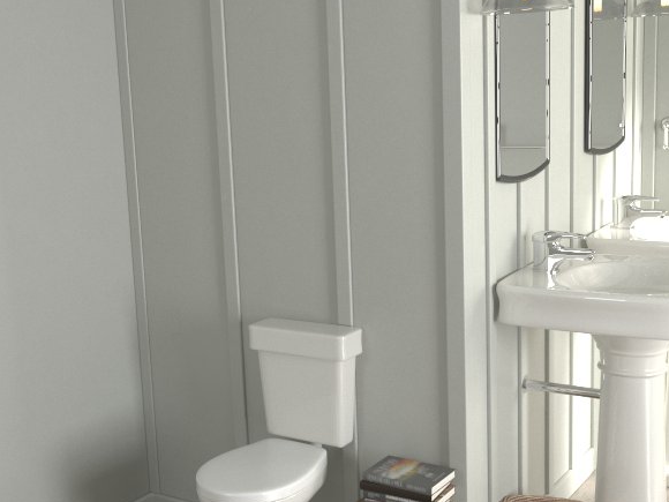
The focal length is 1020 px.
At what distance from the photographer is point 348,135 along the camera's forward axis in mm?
2908

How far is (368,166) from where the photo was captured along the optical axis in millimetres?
2893

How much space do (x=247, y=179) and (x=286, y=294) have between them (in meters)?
0.37

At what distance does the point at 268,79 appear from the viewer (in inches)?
118

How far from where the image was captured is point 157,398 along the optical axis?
345 centimetres

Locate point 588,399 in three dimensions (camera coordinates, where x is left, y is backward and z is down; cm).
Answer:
(-91, -387, 54)

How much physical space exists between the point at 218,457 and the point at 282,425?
23 centimetres

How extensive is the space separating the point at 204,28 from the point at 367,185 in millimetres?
714

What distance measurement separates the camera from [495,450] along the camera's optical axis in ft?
10.0

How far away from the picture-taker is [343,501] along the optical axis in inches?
123

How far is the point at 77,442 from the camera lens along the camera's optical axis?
10.5ft

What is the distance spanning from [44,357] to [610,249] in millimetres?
1916

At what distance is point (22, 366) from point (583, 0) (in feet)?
7.15

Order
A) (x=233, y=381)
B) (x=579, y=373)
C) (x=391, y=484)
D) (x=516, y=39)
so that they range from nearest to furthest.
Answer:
(x=391, y=484), (x=516, y=39), (x=233, y=381), (x=579, y=373)

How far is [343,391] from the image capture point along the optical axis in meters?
2.95

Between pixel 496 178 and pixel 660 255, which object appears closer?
pixel 496 178

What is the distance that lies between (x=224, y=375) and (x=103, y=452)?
49 cm

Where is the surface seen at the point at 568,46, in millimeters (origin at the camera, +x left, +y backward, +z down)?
(-742, -3434, -656)

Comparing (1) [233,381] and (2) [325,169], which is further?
(1) [233,381]

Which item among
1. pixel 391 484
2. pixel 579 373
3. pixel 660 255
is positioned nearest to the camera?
pixel 391 484

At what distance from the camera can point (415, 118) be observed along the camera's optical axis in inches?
110

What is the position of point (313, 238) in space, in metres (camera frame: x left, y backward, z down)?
(0.06, -3.02, -0.04)
